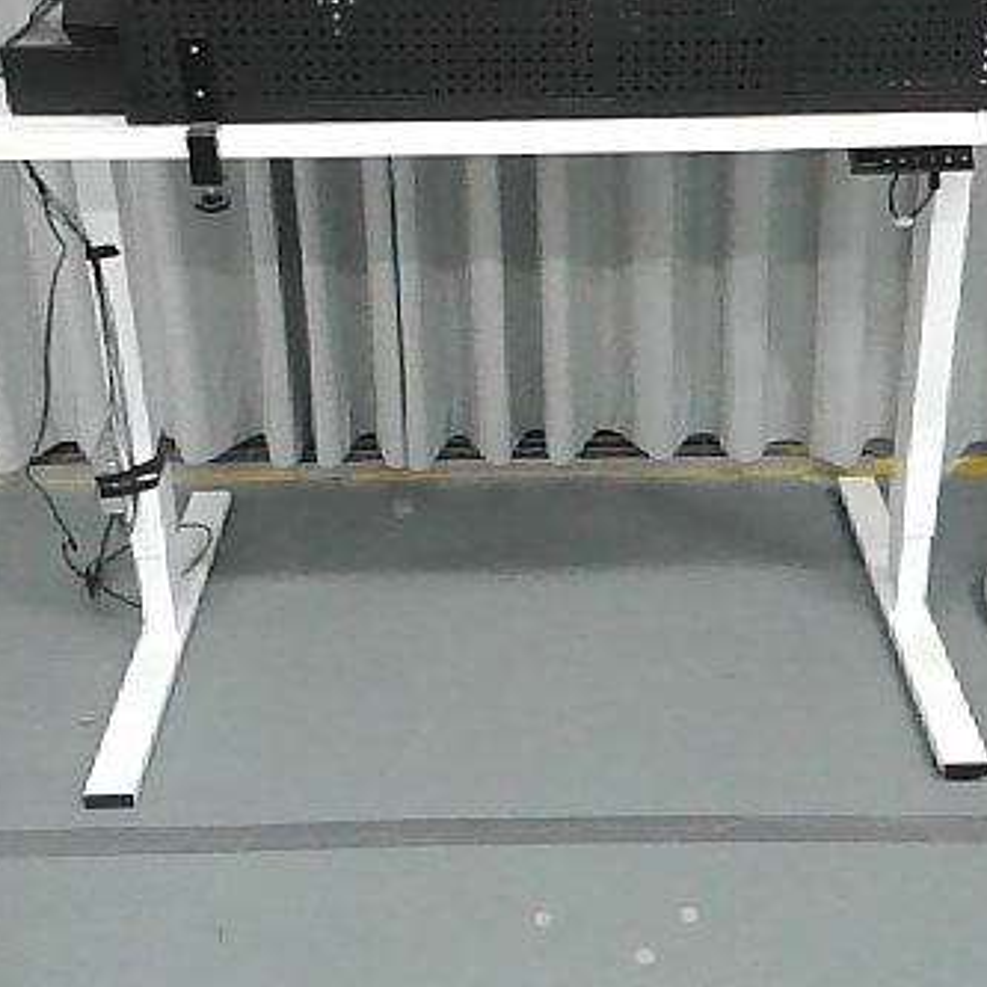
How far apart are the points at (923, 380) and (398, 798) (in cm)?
85.3
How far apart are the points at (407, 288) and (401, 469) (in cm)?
32.6
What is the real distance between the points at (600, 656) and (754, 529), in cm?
44.9
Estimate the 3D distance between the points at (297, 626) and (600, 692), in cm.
48.2
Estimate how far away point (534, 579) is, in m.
2.222
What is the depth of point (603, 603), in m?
2.154
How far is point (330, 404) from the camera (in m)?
2.366
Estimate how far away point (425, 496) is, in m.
2.433
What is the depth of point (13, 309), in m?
2.344
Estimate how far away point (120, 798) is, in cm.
178.9
